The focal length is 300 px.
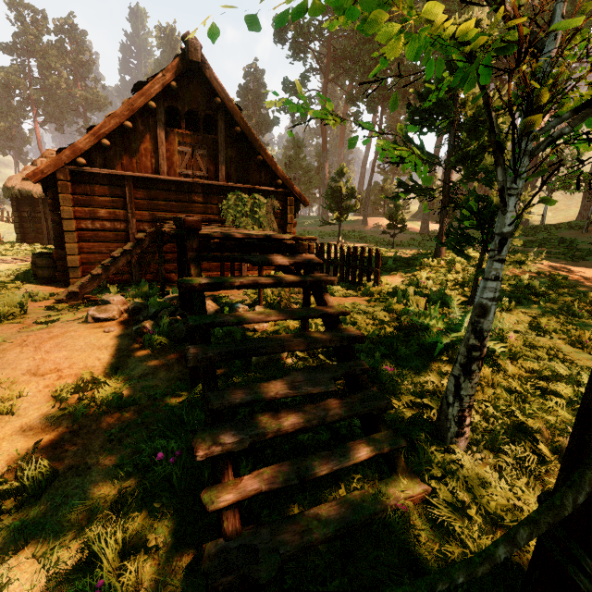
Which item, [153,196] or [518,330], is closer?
[518,330]

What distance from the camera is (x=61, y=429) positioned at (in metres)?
3.11

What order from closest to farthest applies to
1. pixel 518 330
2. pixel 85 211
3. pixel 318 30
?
pixel 518 330 < pixel 85 211 < pixel 318 30

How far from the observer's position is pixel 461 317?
4.77 m

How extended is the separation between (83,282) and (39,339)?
4.41 metres

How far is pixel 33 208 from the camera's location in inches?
795

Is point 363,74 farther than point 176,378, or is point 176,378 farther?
point 363,74

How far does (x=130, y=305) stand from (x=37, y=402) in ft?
8.25

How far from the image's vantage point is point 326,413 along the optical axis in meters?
2.52

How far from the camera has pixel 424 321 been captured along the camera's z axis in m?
5.00

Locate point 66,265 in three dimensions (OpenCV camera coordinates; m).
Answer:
(-7.43, -1.00, 9.56)

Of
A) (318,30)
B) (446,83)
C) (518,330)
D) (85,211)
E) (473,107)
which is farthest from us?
(318,30)

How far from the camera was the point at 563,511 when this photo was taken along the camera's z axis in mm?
1065

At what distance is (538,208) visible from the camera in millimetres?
39531

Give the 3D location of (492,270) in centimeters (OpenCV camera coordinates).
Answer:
(158, -20, 237)

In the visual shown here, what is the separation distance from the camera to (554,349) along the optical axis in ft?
16.6

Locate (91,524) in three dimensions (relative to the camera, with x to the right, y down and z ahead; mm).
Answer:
(-1545, 1720, 2232)

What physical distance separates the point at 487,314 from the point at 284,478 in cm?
206

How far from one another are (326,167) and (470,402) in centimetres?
3912

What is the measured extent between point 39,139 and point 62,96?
30.4ft

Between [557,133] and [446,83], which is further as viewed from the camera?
[446,83]

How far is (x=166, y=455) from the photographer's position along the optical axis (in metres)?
2.79

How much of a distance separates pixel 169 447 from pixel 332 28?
4.97 m
